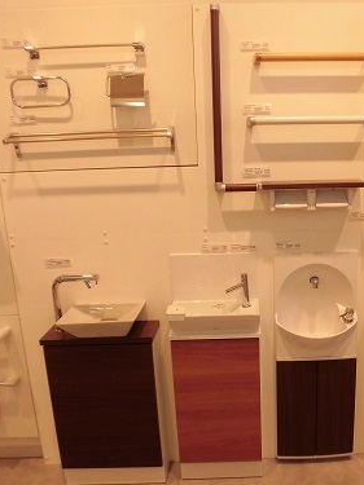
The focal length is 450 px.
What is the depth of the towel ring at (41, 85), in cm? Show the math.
Edges: (9, 93), (71, 90)
Actual size ~ 24.4 cm
Size in the image = sqrt((71 - 9)**2 + (93 - 90)**2) = 62 px
Distance = focal length * actual size / size in the image = 450 * 24.4 / 62 = 177.1 cm
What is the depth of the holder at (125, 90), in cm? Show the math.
Edges: (107, 91), (147, 91)
Actual size ~ 15.6 cm
Size in the image = 147 - 107 = 40 px
Distance = focal length * actual size / size in the image = 450 * 15.6 / 40 = 175.5 cm
